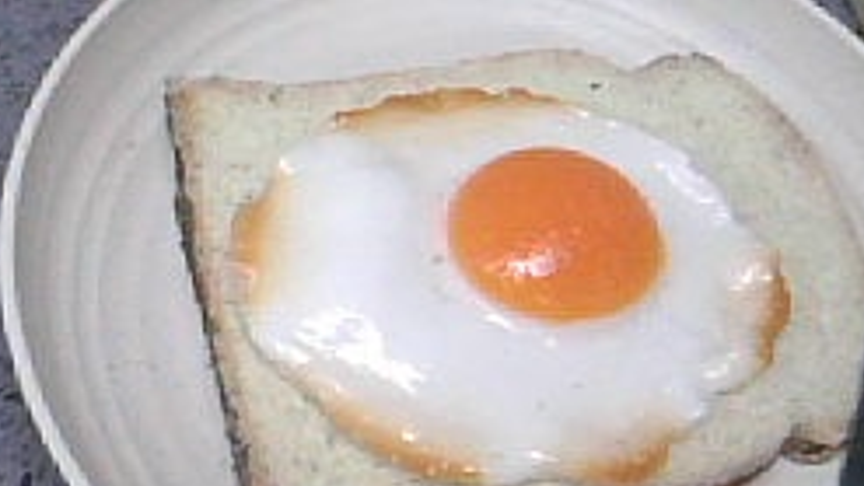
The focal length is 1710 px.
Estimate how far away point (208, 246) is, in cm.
33.0
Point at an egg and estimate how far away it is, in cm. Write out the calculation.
Pixel: (501, 281)
Opposite edges: (337, 117), (666, 446)
Span in pixels = sqrt((666 - 337)^2 + (446 - 117)^2) = 465 px
Real span: about 8.9 cm
Distance = focal length * real span / span in pixels = 1710 * 8.9 / 465 = 32.7 cm
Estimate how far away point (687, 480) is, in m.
0.31
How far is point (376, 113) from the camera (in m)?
0.35
